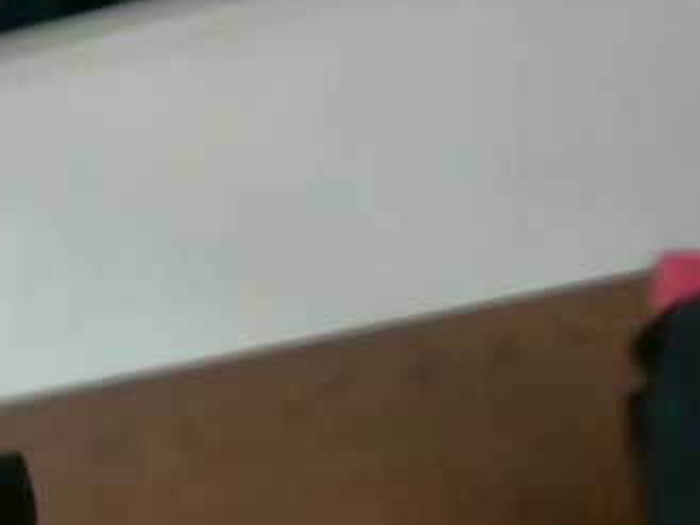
Query: Report the depth value at pixel (47, 230).
(A) 14.9 centimeters
(B) 67.0 centimeters
(C) 31.6 centimeters
Result: (B)
Query: Pixel (28, 336) and pixel (620, 428): distance?
(A) 18.3 centimeters
(B) 59.8 centimeters
(C) 33.1 centimeters
Result: (B)
Query: Guess how far pixel (245, 392) is from the lens.
(A) 73.1 centimeters
(B) 141.7 centimeters
(C) 37.7 centimeters
Result: (A)
Query: How far away does pixel (28, 336) sit from the point where this was shot?
(A) 74.4 centimeters
(B) 48.7 centimeters
Result: (A)
Query: Estimate the distance that separates pixel (47, 230) and pixel (498, 315).
(A) 46.2 centimeters
(B) 19.6 centimeters
(C) 71.0 centimeters
(D) 30.1 centimeters
Result: (A)
